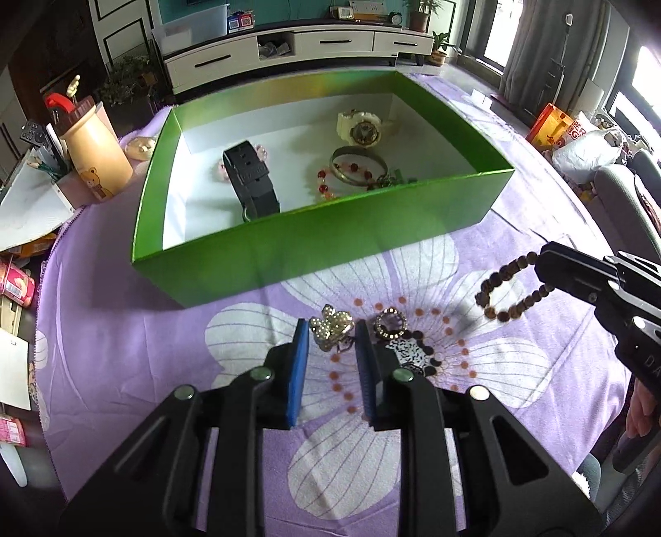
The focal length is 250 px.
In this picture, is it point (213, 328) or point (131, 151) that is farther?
point (131, 151)

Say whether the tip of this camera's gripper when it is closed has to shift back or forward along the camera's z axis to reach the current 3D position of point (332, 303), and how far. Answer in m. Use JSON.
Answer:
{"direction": "forward", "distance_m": 0.050}

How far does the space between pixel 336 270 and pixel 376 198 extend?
74 mm

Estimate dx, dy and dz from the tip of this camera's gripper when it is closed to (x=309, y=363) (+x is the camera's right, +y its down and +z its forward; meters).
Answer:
(-0.014, 0.033, 0.029)

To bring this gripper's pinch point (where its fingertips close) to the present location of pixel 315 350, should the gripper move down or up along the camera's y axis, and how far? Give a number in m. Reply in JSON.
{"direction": "down", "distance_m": 0.025}

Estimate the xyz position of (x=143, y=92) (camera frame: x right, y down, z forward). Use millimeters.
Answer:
(-1178, -1070, 991)

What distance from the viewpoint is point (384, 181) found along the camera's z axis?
230 millimetres

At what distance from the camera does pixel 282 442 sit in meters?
0.131

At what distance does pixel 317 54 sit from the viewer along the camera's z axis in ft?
4.376

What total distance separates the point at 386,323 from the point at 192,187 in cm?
23.2

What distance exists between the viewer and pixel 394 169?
244 millimetres

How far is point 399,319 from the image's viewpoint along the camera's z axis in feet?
0.573

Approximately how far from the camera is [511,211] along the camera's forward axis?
0.760 feet

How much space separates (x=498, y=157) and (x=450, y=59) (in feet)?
9.514

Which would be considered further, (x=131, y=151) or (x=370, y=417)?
(x=131, y=151)

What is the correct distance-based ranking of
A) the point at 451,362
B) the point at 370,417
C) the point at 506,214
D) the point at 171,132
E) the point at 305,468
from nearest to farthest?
the point at 370,417 → the point at 305,468 → the point at 451,362 → the point at 171,132 → the point at 506,214

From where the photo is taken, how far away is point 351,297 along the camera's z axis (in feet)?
0.600

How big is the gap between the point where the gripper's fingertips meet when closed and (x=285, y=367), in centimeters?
4.9

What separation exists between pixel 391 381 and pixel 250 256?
0.105 metres

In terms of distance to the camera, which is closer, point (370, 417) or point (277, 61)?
point (370, 417)

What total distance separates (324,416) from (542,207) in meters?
0.342

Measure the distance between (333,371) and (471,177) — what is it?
6.30 inches

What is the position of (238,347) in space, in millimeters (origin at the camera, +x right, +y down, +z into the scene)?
(-64, 60, 162)

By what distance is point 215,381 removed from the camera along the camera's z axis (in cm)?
14.9

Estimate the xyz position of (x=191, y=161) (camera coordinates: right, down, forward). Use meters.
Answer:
(-0.168, -0.122, 0.257)

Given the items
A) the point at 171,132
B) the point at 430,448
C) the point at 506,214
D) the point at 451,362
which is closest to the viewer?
the point at 430,448

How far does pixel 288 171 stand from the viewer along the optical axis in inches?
9.60
